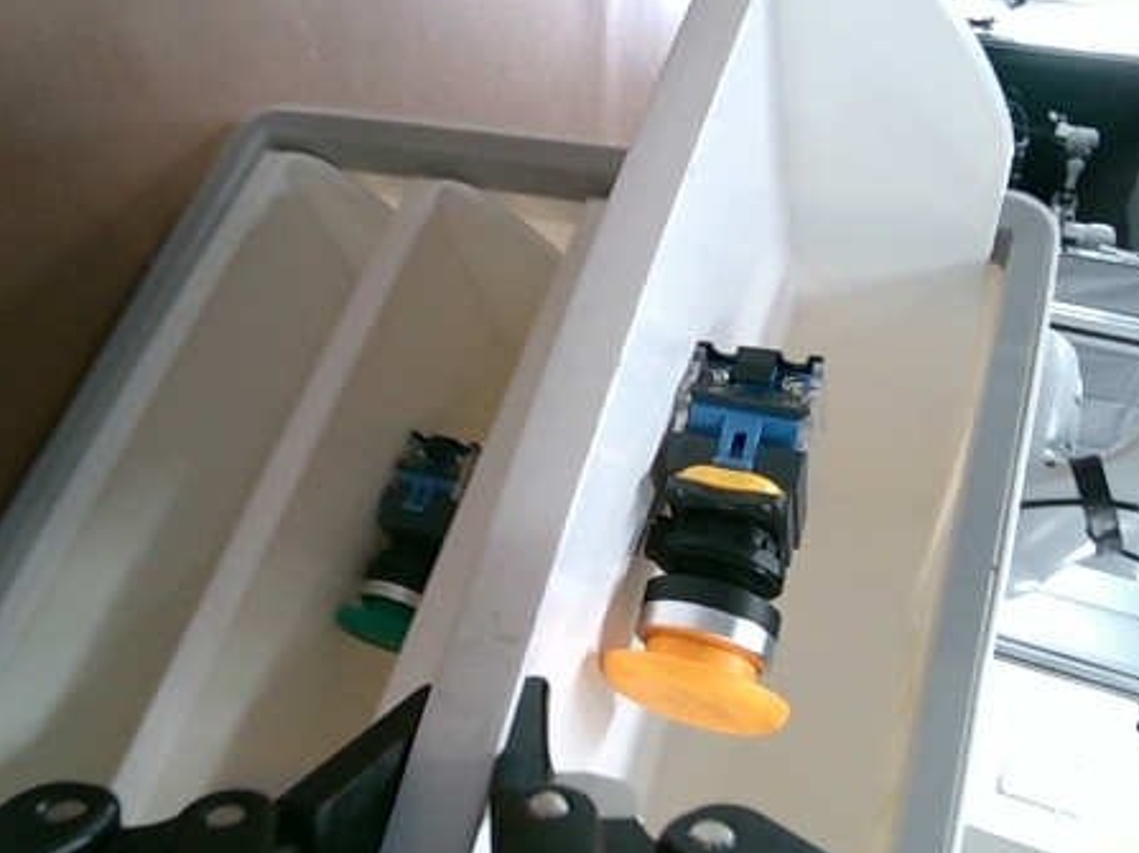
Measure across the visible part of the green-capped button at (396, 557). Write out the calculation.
Real size ≈ 8.0 cm
Edges: (363, 640), (445, 437)
Size in the image = sqrt((445 - 363)^2 + (640 - 437)^2) = 219 px
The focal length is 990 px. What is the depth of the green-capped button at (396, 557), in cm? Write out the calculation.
Distance from the camera = focal length * real size / size in the image = 990 * 8.0 / 219 = 36.2 cm
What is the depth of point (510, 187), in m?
0.355
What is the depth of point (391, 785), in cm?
13.0
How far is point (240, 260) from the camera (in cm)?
36.5
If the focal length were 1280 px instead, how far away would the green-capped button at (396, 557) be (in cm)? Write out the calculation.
Distance from the camera = focal length * real size / size in the image = 1280 * 8.0 / 219 = 46.8 cm
